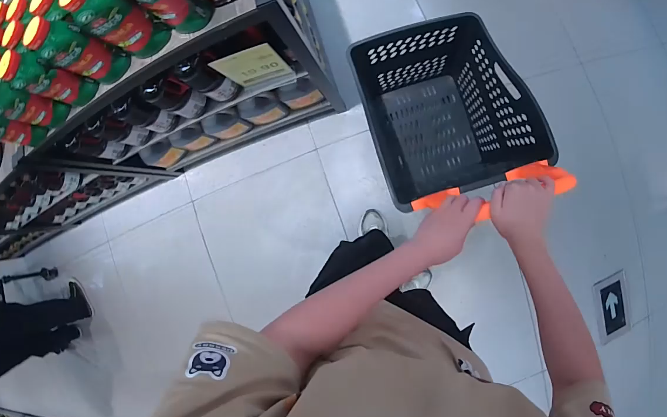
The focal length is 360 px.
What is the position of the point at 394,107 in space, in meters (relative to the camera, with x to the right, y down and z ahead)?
(0.225, -0.377, 1.298)

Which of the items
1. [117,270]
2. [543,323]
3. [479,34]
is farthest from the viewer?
[117,270]

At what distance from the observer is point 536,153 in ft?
2.452

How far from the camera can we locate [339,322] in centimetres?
39.3

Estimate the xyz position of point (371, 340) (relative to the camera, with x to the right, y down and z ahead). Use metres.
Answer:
(0.047, 0.172, 0.445)

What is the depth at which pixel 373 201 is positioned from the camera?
1.375m

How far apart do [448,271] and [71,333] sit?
2291mm

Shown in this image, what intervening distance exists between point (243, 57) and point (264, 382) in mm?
699

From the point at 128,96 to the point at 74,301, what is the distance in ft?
5.568

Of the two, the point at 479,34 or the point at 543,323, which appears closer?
the point at 543,323

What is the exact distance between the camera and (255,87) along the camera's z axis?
0.944 metres

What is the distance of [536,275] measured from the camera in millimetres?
399

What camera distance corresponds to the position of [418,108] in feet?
4.243

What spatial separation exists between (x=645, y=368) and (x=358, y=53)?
6.478 feet

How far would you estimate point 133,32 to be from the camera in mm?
507

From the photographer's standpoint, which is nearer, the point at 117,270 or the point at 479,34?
the point at 479,34

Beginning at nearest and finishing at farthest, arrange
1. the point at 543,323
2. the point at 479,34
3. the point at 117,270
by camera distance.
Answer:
the point at 543,323 → the point at 479,34 → the point at 117,270

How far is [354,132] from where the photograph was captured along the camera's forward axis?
1.416 m

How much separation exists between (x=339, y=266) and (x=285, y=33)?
52.7 cm

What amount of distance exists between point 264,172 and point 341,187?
1.124ft

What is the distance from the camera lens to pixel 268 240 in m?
1.480

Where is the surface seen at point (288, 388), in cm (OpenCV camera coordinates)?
(-4.1, 15.6, 28.5)
